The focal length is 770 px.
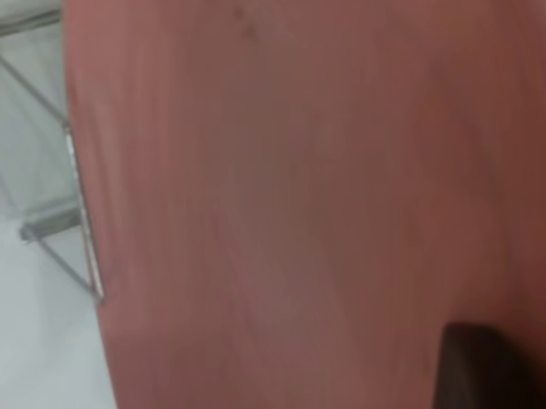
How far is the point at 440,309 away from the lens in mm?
148

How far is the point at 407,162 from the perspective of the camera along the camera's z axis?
0.481 feet

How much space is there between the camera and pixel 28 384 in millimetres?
346

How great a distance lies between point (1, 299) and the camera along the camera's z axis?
0.328 metres

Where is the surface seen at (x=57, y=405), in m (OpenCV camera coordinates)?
(-0.100, 0.094, 0.356)

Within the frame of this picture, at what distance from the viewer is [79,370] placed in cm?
35.7

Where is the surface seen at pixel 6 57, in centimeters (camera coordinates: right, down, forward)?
(-10.6, -5.9, 30.2)

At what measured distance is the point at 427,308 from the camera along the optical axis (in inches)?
5.95

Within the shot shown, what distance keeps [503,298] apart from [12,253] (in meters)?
0.247

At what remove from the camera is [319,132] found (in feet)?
0.563

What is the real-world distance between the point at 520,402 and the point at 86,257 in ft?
0.855

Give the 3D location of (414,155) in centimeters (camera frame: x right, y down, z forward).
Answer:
(2.6, -0.9, 14.4)

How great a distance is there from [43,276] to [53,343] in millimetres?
34

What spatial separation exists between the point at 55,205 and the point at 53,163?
1.9cm

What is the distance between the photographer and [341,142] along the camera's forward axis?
16.5 centimetres

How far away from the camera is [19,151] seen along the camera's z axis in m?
0.315
